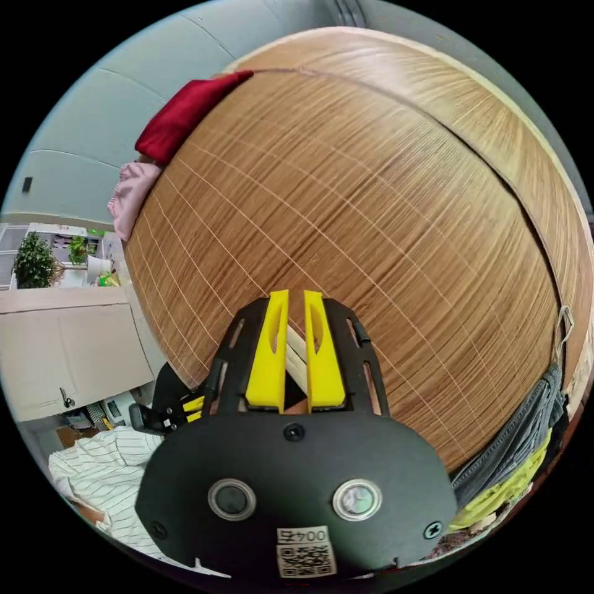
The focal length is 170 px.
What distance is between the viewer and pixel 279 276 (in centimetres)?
24.5

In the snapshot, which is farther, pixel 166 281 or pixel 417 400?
pixel 166 281

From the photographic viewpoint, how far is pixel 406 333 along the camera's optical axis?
0.212 meters

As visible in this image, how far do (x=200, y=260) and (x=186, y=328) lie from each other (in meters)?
0.141

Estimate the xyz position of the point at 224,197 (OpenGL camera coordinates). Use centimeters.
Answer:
(-13.7, 18.9, -26.5)

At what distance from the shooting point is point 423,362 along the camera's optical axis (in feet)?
0.667

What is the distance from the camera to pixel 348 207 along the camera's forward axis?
0.725ft

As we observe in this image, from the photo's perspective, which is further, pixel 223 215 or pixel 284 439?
pixel 223 215

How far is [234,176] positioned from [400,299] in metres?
0.347

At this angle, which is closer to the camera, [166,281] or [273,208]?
[273,208]

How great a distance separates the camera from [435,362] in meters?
0.199

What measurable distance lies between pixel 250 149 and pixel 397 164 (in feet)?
0.868

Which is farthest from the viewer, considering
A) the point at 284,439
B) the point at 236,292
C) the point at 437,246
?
the point at 236,292

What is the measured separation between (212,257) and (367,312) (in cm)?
26.9

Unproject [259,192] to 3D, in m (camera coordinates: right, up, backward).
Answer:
(-0.066, 0.178, -0.244)

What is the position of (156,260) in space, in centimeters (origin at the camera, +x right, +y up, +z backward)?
(-35.7, 10.0, -33.5)

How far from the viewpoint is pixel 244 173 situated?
251mm

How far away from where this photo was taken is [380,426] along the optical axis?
0.147 ft

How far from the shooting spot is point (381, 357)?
0.716ft

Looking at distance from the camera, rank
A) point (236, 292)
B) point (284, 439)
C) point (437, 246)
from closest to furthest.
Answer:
point (284, 439) < point (437, 246) < point (236, 292)

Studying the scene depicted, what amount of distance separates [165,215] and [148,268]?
0.481ft

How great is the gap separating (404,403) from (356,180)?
0.346 m

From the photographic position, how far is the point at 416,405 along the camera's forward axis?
203 millimetres
